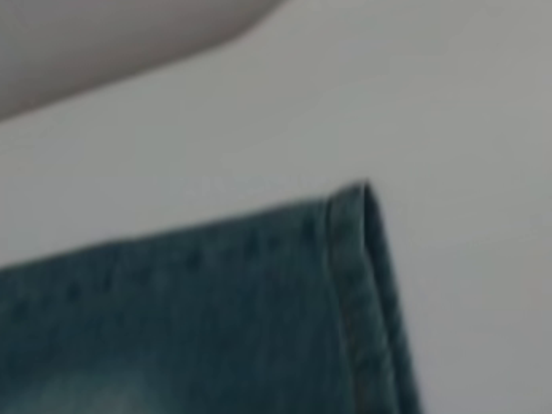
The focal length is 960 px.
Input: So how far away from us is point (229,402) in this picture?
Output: ~369 millimetres
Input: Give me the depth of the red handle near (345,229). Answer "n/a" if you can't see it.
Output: n/a
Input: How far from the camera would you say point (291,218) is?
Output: ~395 millimetres
